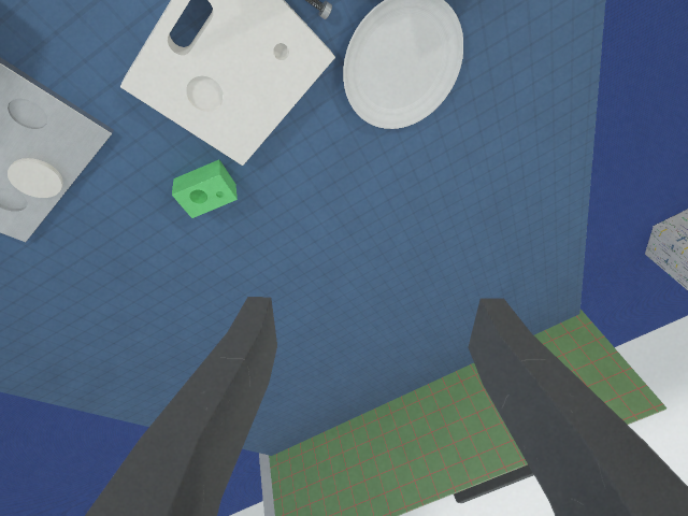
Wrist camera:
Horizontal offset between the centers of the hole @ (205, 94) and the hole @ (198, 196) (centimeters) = 12.5 centimeters
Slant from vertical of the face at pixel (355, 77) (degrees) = 70°
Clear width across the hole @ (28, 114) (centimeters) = 3.2 centimeters
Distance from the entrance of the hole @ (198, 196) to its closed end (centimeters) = 1.1 centimeters
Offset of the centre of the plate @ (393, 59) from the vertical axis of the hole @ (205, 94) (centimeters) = 23.0 centimeters
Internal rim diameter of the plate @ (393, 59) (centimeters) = 14.7 centimeters
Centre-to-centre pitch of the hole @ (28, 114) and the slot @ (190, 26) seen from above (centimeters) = 19.4 centimeters
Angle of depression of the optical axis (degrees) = 42°
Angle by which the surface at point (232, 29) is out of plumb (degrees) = 90°
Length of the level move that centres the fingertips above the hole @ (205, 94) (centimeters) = 8.7 centimeters
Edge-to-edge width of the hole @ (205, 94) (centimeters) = 3.7 centimeters
